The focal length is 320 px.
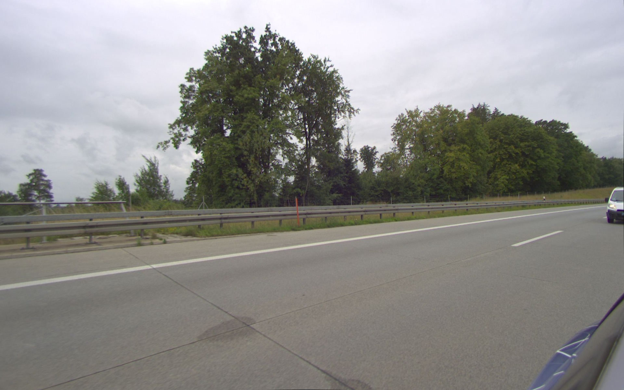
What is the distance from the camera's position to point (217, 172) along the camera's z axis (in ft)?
110

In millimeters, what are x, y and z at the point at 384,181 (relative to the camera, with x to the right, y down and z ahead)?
(12796, -1633, 53877)

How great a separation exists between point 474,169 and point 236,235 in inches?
2143

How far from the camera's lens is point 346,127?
58.3 meters

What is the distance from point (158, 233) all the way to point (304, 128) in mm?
33179

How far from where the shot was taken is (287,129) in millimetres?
35018

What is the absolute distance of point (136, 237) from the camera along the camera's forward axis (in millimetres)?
9975

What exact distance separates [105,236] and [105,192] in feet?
103

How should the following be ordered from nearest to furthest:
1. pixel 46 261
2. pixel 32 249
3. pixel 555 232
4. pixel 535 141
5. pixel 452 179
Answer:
pixel 46 261 → pixel 32 249 → pixel 555 232 → pixel 452 179 → pixel 535 141

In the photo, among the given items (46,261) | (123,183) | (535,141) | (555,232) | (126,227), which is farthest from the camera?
(535,141)

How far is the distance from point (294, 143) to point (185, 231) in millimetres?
24981

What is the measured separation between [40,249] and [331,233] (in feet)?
27.2

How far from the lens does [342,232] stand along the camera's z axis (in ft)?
39.2

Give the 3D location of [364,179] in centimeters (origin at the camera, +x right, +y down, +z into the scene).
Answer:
(935, -180, 5339)

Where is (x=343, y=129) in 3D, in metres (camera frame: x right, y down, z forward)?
(6.32, -10.77, 58.12)

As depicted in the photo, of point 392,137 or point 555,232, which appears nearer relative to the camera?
point 555,232

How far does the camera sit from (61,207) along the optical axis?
1139cm

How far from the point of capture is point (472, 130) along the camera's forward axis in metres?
60.5

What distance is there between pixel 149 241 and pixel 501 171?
88.3m

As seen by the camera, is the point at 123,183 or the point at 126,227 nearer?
the point at 126,227

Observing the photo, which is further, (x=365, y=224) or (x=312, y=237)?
(x=365, y=224)

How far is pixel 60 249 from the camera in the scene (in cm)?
803

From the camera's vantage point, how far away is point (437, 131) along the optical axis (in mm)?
61064
